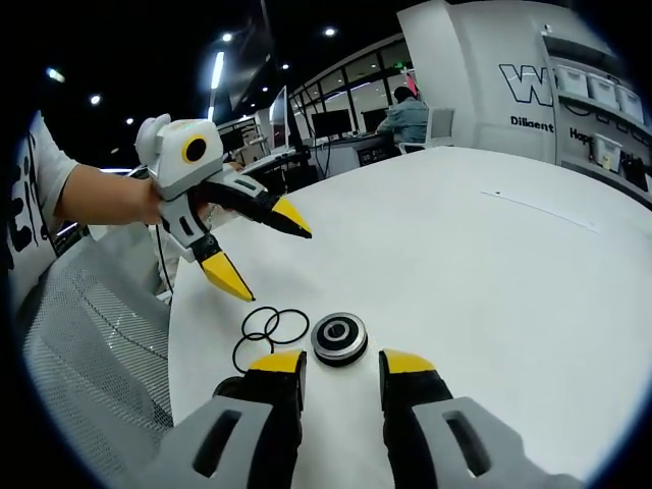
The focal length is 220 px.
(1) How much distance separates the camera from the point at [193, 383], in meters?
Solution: 0.140m.
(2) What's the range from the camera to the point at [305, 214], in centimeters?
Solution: 42.8cm.
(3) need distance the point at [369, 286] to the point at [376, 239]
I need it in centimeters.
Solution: 9.1cm.
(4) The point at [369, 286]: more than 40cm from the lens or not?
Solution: No.
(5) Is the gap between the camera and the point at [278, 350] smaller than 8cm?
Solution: No.
